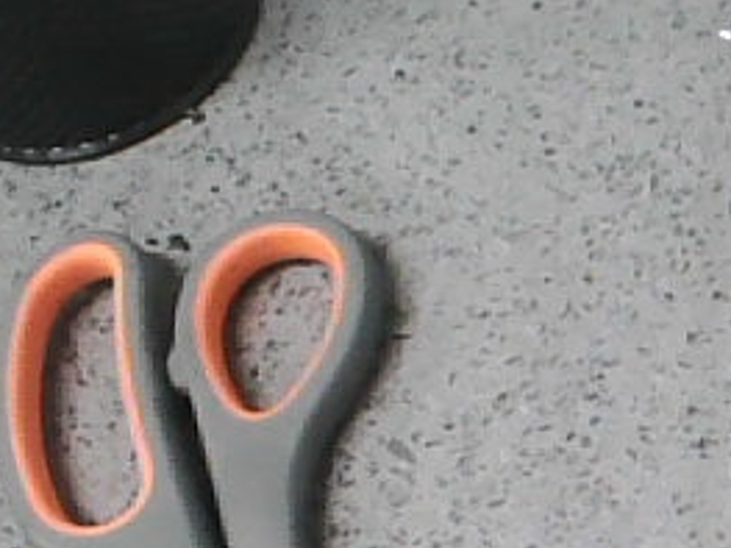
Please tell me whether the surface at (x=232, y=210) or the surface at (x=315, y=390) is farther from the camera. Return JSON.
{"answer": "surface at (x=232, y=210)"}
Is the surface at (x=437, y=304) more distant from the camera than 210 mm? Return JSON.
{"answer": true}
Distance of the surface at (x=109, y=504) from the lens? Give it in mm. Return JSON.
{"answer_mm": 262}
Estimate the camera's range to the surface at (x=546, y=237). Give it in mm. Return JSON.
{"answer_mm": 271}
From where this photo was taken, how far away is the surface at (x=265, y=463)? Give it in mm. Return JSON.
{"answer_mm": 246}
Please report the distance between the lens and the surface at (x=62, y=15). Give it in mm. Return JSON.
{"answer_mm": 294}
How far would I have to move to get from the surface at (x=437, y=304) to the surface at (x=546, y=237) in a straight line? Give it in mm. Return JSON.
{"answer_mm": 26}
